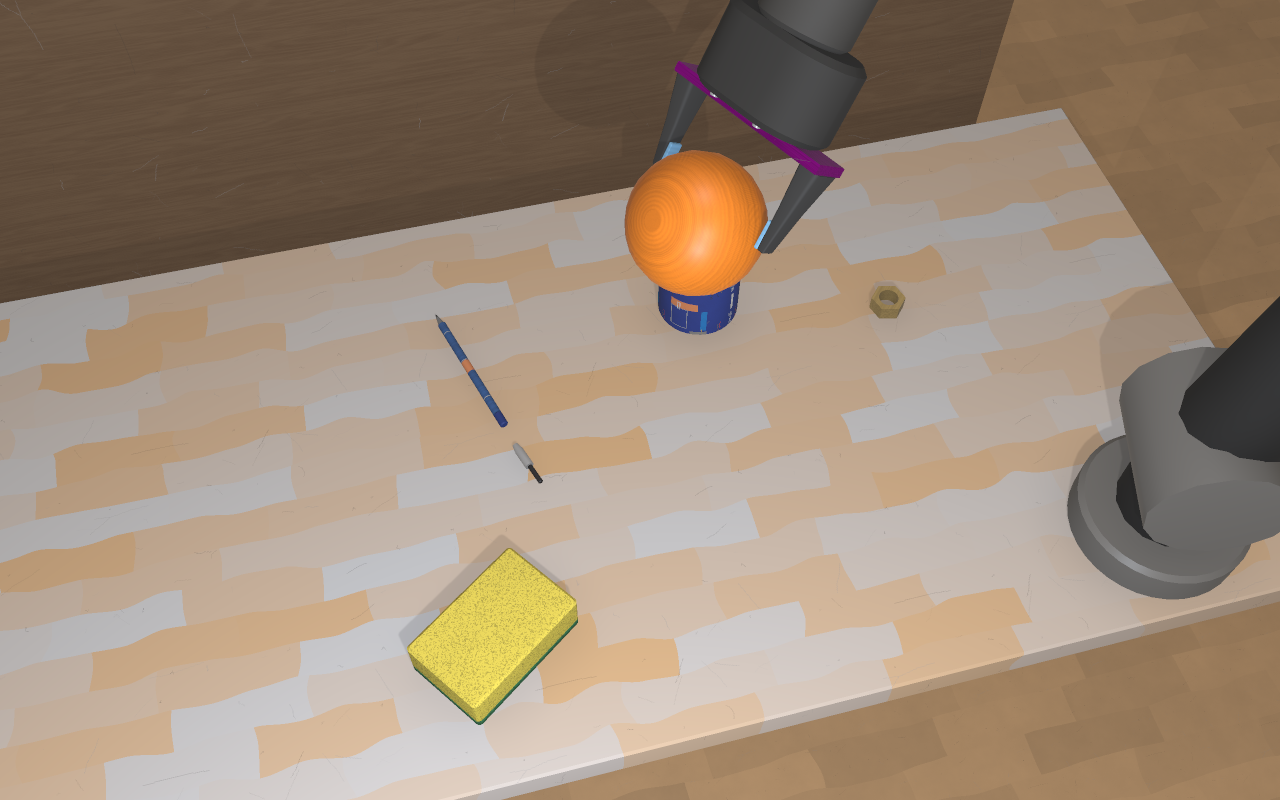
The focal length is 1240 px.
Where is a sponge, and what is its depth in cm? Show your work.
Position in the image: (493, 635)
Opposite edges: (440, 690), (546, 577)
Size in pixels = √((546 - 440)² + (690 - 577)²) = 155 px
Physical size ≈ 10.8 cm
Depth = focal length · physical size / size in pixels = 1240 · 10.8 / 155 = 86.4 cm
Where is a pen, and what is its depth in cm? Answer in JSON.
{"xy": [472, 373], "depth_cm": 102.9}
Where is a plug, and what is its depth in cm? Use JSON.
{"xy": [526, 461], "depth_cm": 98.2}
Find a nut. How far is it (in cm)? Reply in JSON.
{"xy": [887, 295], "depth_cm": 108.0}
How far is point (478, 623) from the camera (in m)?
0.873
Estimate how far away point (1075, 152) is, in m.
1.189
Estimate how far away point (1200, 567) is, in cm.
90.3
